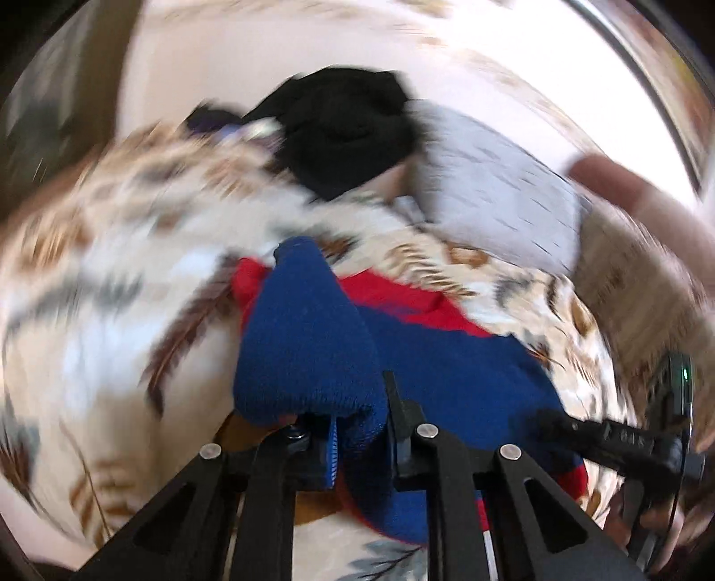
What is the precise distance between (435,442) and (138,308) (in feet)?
0.88

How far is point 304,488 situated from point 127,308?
9.77 inches

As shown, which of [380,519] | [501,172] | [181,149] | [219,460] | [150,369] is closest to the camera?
[219,460]

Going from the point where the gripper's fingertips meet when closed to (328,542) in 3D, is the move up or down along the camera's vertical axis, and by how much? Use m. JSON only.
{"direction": "down", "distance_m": 0.121}

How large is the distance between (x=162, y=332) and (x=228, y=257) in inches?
5.03

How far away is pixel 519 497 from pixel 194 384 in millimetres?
213

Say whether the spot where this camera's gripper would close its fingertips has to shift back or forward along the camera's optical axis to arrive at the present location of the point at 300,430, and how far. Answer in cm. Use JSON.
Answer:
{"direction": "back", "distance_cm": 5.5}

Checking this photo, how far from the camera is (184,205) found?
33.9cm

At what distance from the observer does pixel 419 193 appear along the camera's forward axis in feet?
1.78

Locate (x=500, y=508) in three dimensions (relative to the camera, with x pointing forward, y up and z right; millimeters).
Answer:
(50, -52, 38)

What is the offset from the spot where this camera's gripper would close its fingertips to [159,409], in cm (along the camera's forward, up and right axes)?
(2.0, -3.8, -14.2)

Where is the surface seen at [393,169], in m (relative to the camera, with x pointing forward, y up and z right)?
(0.601, 0.338, 0.089)

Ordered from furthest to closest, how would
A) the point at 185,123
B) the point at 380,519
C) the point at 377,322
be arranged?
the point at 185,123
the point at 377,322
the point at 380,519

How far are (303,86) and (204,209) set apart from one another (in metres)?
0.53

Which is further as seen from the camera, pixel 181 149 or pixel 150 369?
pixel 181 149

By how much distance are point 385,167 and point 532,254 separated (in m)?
0.42

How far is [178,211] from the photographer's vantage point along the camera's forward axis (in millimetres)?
325

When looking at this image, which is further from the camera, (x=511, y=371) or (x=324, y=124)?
(x=324, y=124)

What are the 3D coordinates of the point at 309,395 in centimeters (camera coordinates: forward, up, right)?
(7.5, -2.5, -1.4)

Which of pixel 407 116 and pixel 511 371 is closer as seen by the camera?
pixel 511 371

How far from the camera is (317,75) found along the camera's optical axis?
579 mm

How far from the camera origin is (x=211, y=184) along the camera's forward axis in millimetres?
404

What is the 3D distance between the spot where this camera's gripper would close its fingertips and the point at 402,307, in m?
0.21

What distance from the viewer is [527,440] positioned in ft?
0.67

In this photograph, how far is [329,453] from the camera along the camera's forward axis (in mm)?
70

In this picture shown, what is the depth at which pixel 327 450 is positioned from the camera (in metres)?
0.07

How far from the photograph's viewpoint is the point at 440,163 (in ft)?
1.66
